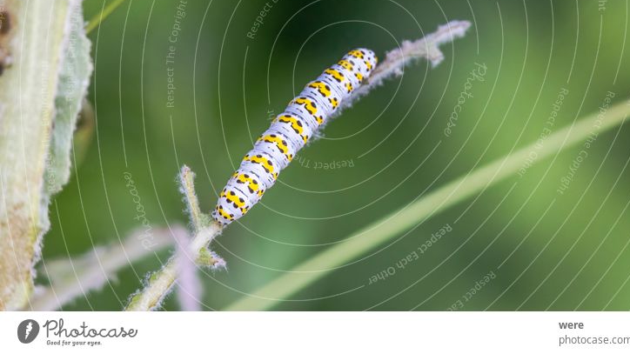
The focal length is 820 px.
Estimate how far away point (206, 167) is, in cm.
14.5
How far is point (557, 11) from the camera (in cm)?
15.1
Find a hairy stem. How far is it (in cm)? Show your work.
Location: (211, 230)
Edge pixels: (128, 305), (457, 21)
Apparent size = √((457 − 128)² + (305 − 21)²) = 435 px
Physical size ≈ 7.8 cm
Distance = focal length × physical size / apparent size = 820 × 7.8 / 435 = 14.7 cm
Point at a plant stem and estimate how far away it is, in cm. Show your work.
Location: (97, 268)
Edge pixels: (29, 304), (182, 228)
Apparent size = √((182 − 29)² + (304 − 228)²) = 171 px
Physical size ≈ 3.0 cm
Distance = focal length × physical size / apparent size = 820 × 3.0 / 171 = 14.4 cm
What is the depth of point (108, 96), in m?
0.145
